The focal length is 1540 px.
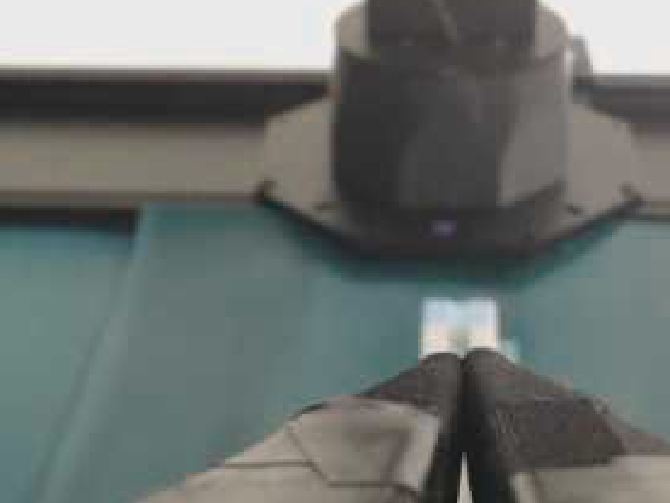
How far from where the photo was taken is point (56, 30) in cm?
128.8

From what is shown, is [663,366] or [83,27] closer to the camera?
[663,366]

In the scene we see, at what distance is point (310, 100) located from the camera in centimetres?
98.4

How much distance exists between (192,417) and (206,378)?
0.031 metres

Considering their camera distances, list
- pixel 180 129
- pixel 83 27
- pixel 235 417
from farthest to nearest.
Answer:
pixel 83 27
pixel 180 129
pixel 235 417

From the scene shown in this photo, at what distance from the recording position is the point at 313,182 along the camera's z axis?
2.746 feet

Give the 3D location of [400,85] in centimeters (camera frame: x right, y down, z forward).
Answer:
(3.3, -8.2, 76.8)

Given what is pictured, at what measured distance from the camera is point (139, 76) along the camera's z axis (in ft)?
3.208

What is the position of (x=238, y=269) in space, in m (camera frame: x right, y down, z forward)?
(-0.048, 0.009, 0.768)

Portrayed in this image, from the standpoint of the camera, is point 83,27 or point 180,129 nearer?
point 180,129

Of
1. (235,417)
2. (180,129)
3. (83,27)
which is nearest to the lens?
(235,417)

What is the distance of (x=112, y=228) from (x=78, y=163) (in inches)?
3.71

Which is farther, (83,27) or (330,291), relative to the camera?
(83,27)

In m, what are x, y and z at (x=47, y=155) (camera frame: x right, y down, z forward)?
(-0.166, -0.055, 0.909)

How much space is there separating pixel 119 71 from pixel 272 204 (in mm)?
207

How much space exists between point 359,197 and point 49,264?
16.2cm

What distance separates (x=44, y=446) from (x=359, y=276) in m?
0.187

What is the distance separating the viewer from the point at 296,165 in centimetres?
85.7

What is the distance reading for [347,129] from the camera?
808 mm

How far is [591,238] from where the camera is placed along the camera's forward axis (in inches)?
31.01

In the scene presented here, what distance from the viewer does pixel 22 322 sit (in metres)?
0.737

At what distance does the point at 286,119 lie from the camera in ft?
3.001

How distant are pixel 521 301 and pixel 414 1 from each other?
0.513ft
